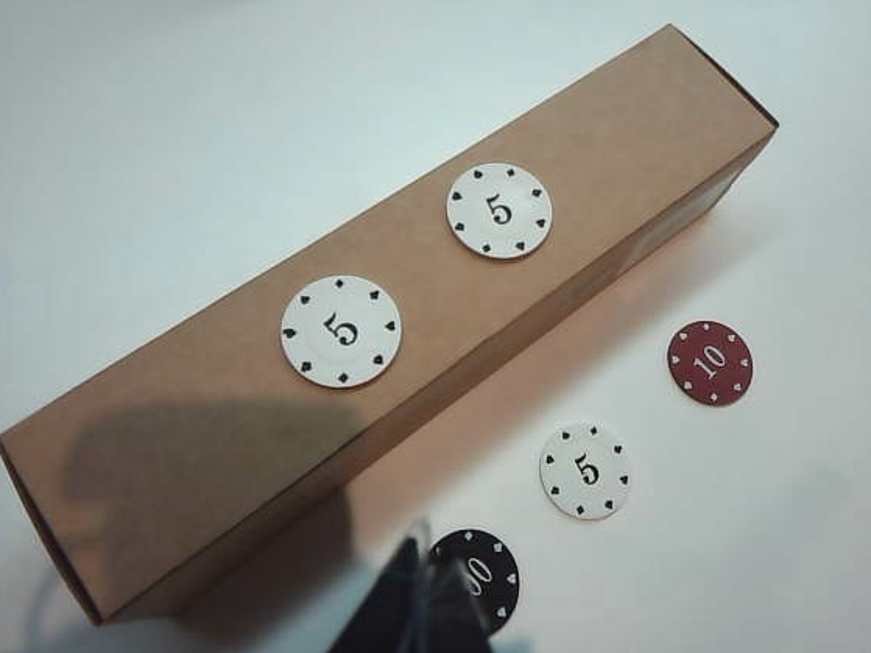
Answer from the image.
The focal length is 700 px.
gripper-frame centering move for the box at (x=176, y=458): 9 centimetres to the left; 7 centimetres down.
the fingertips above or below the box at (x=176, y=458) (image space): Below.
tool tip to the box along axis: 10 centimetres.
